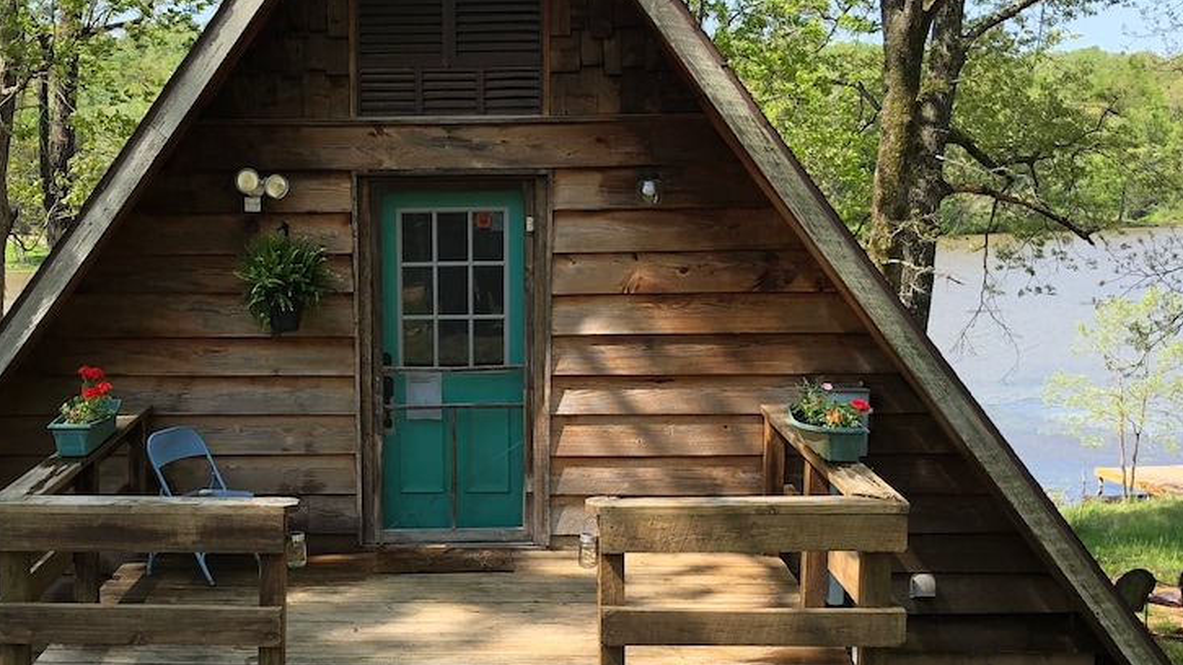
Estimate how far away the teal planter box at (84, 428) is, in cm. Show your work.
Endpoints: (48, 427), (120, 404)
Physical span ~ 35.7 cm
Span in pixels = sqrt((120 - 48)**2 + (427 - 404)**2) = 76 px
Focal length ~ 1420 px
Distance from the camera = focal length * physical span / span in pixels = 1420 * 35.7 / 76 = 667.0 cm
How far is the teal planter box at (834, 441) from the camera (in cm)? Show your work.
Endpoints: (789, 429), (869, 433)
Physical span ~ 36.5 cm
Span in pixels = sqrt((869 - 789)**2 + (433 - 429)**2) = 80 px
Distance from the camera = focal length * physical span / span in pixels = 1420 * 36.5 / 80 = 647.9 cm
